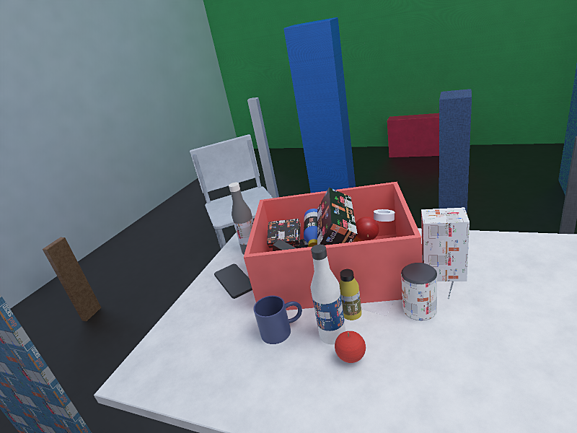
- the phone located at (234,281) depth value: 111.3 cm.
- straight-line distance point (240,268) to the phone located at (234,281): 6.9 cm.
- Distance (point (59,398), the bottle located at (350,295)): 127.8 cm.
- the bottle located at (350,295) camera distance: 87.5 cm.
- farther from viewpoint point (347,346) vs point (345,213): Point (345,213).
- point (280,212) camera range: 117.6 cm.
- camera depth of point (59,398): 148.4 cm.
- point (327,99) depth: 277.3 cm.
